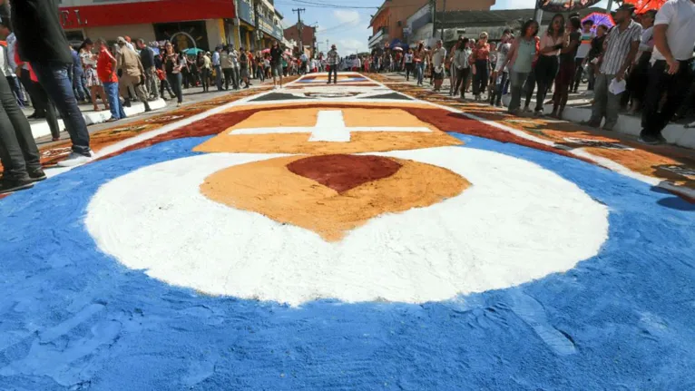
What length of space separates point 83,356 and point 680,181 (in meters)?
4.46

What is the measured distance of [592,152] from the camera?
437 centimetres

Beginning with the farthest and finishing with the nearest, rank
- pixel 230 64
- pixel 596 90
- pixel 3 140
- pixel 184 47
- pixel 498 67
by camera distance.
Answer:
pixel 184 47
pixel 230 64
pixel 498 67
pixel 596 90
pixel 3 140

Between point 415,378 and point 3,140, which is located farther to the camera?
point 3,140

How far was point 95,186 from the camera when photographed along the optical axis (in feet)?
10.5

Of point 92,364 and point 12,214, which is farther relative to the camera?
point 12,214

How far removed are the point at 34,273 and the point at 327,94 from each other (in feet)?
34.3

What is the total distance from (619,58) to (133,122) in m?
8.62

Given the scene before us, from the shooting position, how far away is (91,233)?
2.31 m

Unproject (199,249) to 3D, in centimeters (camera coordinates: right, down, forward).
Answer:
(-85, 31, 211)

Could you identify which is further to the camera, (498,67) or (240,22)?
(240,22)

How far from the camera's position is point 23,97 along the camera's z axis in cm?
1187

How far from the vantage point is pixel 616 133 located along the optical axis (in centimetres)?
588

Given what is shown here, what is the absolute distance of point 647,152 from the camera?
4.46m

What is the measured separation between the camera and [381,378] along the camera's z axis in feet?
4.25

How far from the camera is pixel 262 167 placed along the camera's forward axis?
3586 millimetres

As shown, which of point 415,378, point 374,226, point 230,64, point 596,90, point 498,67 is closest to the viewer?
point 415,378

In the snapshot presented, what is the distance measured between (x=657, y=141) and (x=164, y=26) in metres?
29.1

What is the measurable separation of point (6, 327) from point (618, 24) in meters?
7.64

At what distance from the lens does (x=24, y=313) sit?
5.33ft

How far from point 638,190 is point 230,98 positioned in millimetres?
10874

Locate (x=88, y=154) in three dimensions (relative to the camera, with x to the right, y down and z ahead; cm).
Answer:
(-295, -47, 418)

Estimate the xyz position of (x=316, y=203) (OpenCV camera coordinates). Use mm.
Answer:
(-231, 60, 2711)
